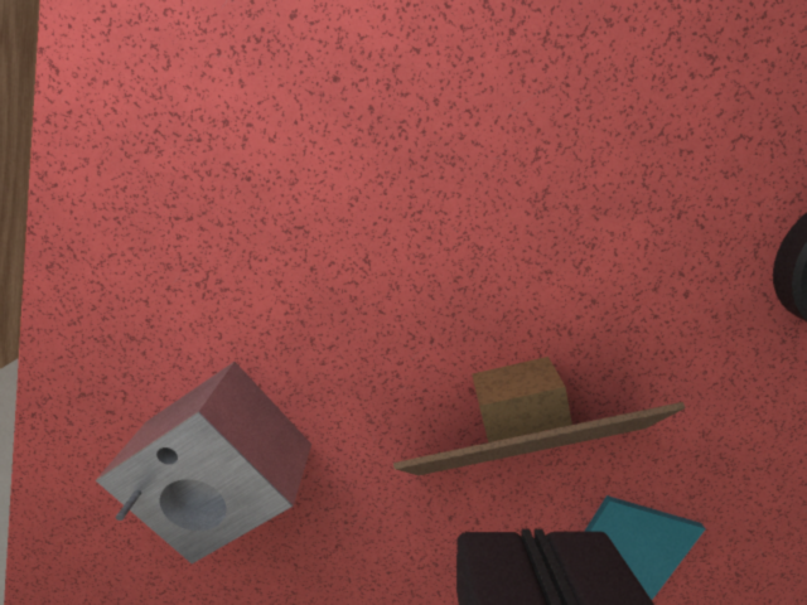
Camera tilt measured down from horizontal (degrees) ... 69 deg
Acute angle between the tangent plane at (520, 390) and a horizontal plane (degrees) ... 89 deg
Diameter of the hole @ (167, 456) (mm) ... 13 mm
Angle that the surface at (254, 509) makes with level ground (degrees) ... 0 deg
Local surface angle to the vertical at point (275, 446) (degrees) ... 0 deg
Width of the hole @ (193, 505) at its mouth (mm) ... 42 mm
